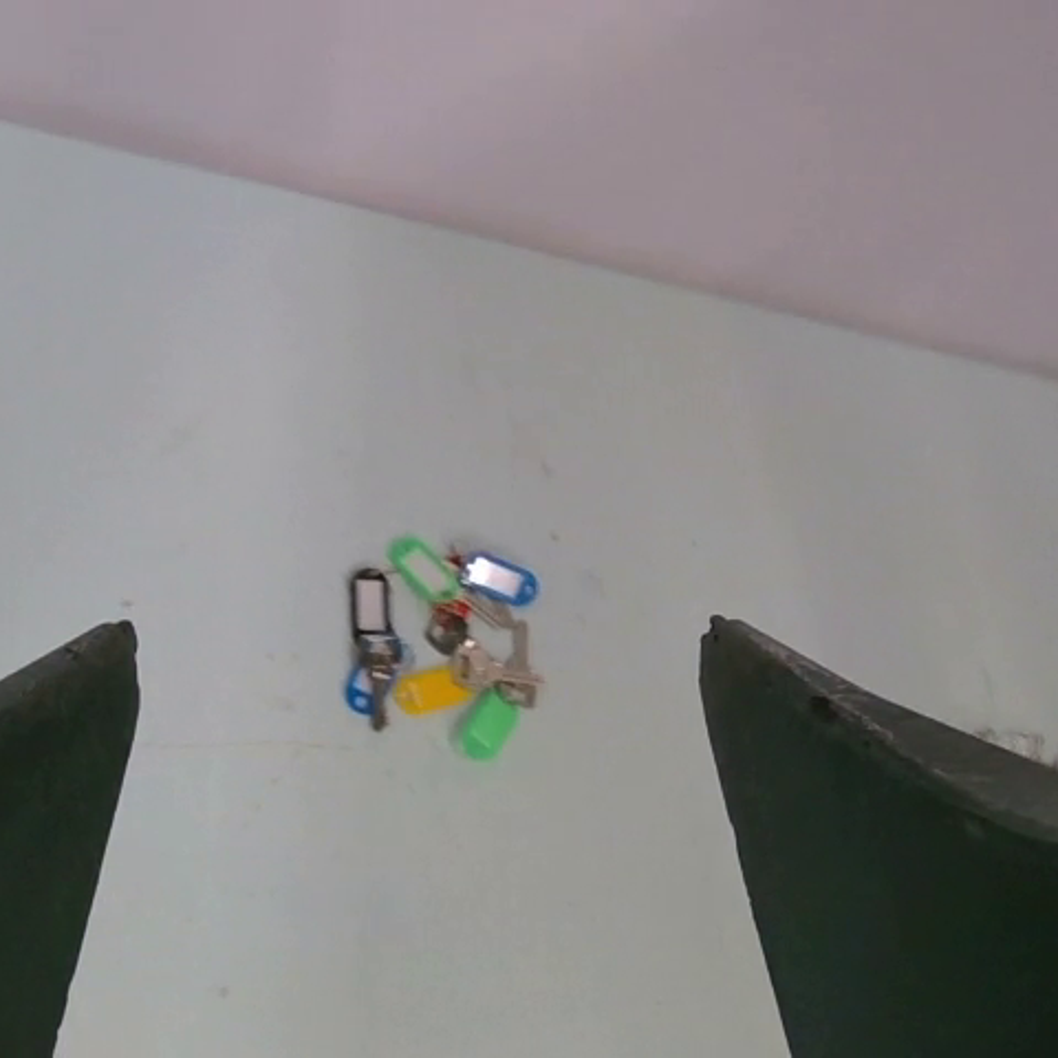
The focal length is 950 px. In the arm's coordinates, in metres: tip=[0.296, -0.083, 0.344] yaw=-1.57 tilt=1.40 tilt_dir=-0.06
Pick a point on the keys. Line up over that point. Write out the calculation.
Keys: at (441, 644)
Where the gripper would land: (190, 926)
Gap right in the image ≈ 0.121 m
Gap up in the image ≈ 0.153 m
Image right, in the arm's axes = (cos(yaw), sin(yaw)) = (cos(-1.57), sin(-1.57)) = (0.001, -1.000)
Image up, in the arm's axes = (-sin(yaw), cos(yaw)) = (1.000, 0.001)
Move = gap right × image right + gap up × image up = 0.121 × (0.001, -1.000) + 0.153 × (1.000, 0.001) = (0.153, -0.121) m
New position = tip + move = (0.296, -0.083) + (0.153, -0.121) = (0.449, -0.204) m
Distance to move = √(0.153² + (-0.121)²) = 0.195 m
Already lined up (within 0.02 m)? 0.195 ≥ 0.02, so no
